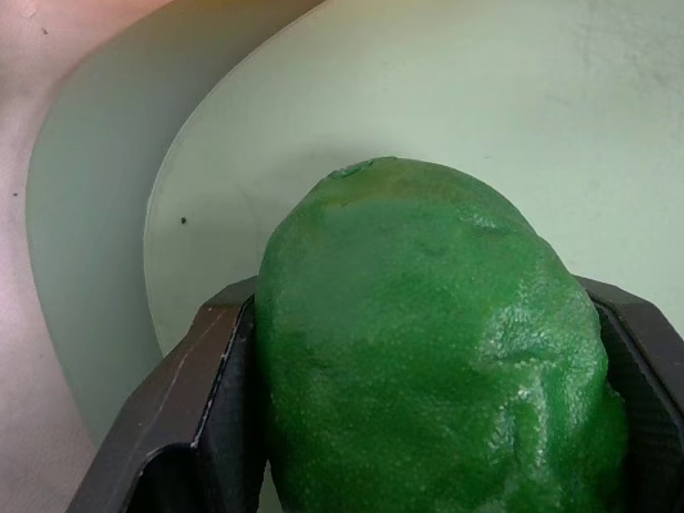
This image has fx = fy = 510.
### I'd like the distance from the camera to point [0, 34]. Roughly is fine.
About 5 inches.

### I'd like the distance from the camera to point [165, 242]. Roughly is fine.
About 4 inches.

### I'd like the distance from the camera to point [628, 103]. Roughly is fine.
About 6 inches.

